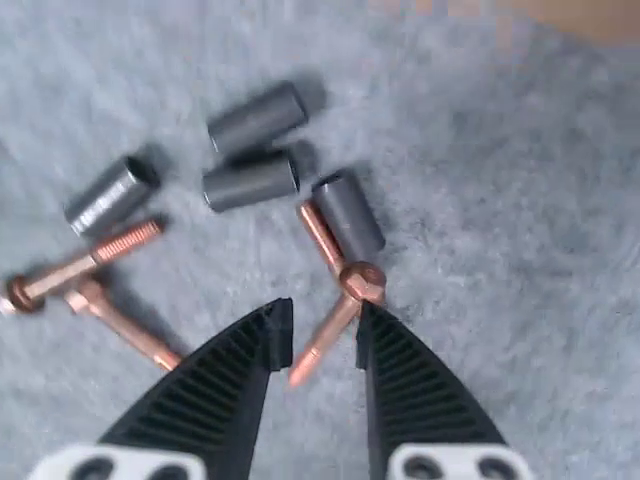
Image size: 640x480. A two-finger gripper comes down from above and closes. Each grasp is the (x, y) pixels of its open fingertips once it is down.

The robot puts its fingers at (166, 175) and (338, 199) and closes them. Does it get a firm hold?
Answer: No

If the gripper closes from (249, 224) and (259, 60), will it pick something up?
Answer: Yes

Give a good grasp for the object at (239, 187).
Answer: [[232, 249], [291, 32]]

